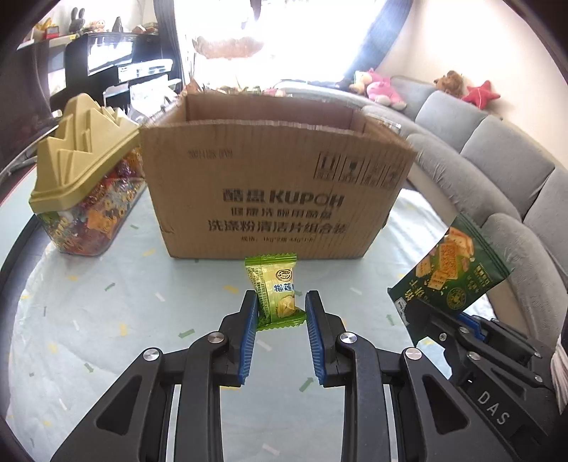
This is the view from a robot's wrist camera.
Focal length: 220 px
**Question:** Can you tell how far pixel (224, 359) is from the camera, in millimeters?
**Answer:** 71mm

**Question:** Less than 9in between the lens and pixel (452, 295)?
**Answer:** Yes

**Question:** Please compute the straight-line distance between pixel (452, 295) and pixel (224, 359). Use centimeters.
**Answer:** 13.8cm

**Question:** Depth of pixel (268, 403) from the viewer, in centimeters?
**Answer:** 14.1cm

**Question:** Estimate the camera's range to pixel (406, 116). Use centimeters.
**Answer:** 162.6cm

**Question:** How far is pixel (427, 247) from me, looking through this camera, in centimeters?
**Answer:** 29.8cm

